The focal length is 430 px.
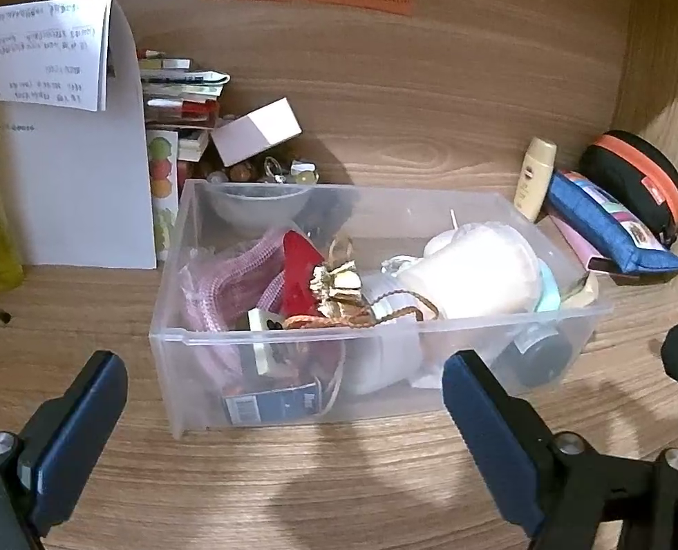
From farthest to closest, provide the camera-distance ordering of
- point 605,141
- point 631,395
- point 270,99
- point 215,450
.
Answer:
point 605,141, point 270,99, point 631,395, point 215,450

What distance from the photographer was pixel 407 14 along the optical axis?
362 millimetres

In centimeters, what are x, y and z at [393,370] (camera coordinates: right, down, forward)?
(2.7, 4.7, 20.6)

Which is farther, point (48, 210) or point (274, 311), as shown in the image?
point (48, 210)

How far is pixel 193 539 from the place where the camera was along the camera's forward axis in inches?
6.22

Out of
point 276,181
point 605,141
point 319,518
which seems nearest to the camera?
point 319,518

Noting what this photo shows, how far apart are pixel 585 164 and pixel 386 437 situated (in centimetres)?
42.3

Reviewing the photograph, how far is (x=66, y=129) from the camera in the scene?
0.25m

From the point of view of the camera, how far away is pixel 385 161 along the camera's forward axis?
1.473 ft

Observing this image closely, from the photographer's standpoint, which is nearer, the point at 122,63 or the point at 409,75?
the point at 122,63

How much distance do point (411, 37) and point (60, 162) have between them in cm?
34.6

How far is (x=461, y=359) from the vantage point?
0.358ft

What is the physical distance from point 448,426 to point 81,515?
0.20 meters

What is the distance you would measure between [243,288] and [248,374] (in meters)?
0.06

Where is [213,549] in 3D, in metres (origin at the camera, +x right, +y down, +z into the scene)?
(-0.051, 0.125, 0.156)

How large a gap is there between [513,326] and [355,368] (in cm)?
8.3

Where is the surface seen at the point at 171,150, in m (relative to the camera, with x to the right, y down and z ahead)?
(-0.125, -0.094, 0.292)

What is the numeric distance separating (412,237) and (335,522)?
238 millimetres

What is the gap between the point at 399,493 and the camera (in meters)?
0.20

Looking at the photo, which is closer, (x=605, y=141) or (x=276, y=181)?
(x=276, y=181)

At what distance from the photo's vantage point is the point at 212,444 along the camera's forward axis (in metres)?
0.20

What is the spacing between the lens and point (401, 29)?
371mm

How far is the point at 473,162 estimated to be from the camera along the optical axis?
0.47 metres
